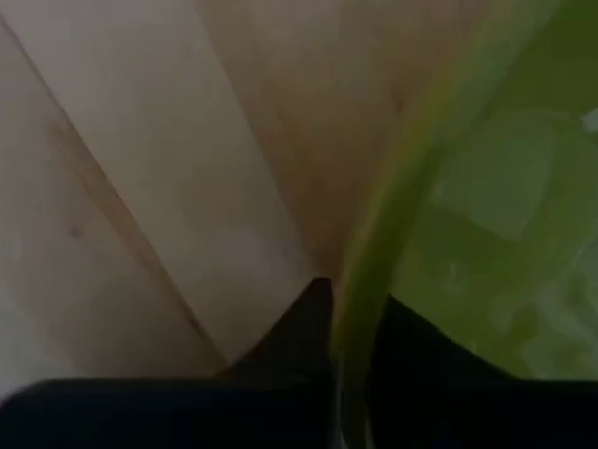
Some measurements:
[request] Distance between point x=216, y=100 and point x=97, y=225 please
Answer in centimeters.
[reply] 5.6
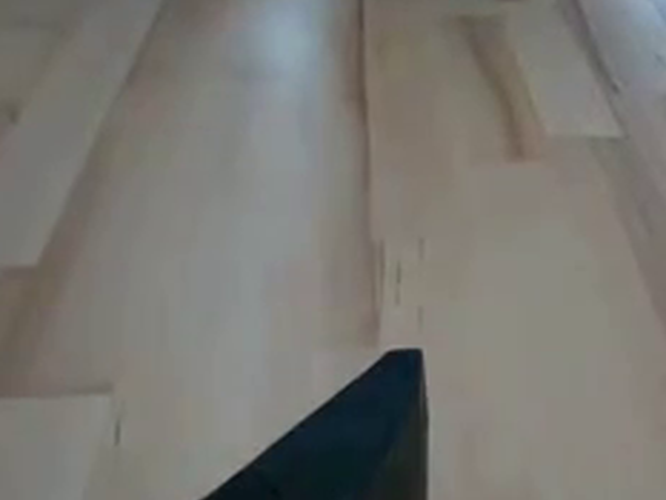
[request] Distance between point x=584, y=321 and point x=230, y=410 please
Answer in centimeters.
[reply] 14.1
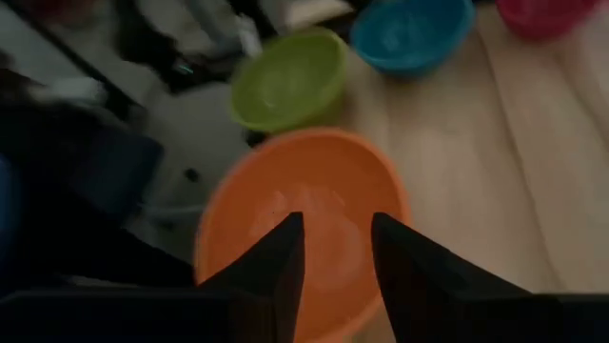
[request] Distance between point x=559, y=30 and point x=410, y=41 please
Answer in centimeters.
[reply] 18.2
